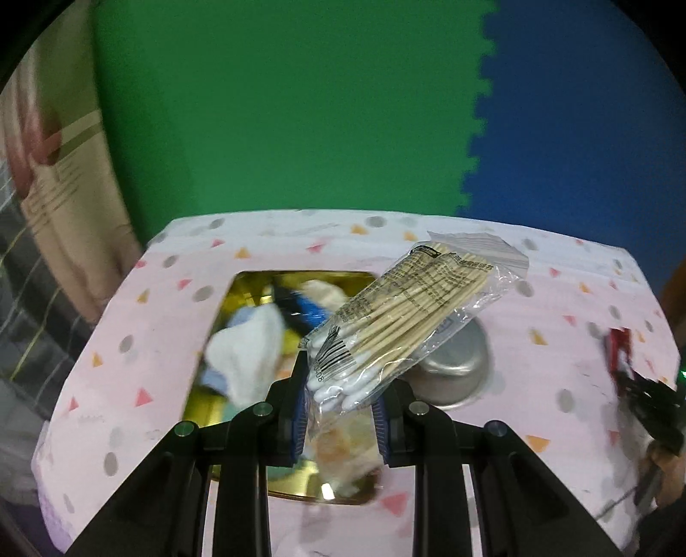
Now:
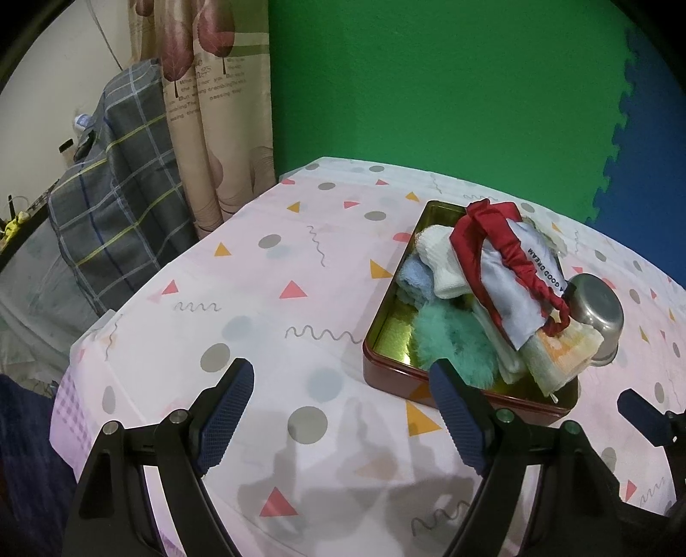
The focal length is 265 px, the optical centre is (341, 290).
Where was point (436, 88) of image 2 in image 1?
[254, 121]
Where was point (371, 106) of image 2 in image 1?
[200, 158]
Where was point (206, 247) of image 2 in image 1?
[86, 359]
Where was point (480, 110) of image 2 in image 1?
[304, 129]
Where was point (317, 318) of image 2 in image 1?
[162, 421]
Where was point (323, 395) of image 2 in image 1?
hidden
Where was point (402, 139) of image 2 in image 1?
[235, 183]
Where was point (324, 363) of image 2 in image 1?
hidden
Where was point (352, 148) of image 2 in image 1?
[195, 204]
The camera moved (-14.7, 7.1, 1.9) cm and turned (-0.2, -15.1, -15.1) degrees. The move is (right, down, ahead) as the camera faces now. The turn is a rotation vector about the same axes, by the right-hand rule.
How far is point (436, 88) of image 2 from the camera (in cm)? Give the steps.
Match in image 1: (254, 121)
Lens distortion: too large to triangulate
Depth ≈ 36.8 cm
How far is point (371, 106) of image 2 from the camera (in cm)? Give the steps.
Match in image 1: (200, 158)
Lens distortion: too large to triangulate
Depth ≈ 45.6 cm
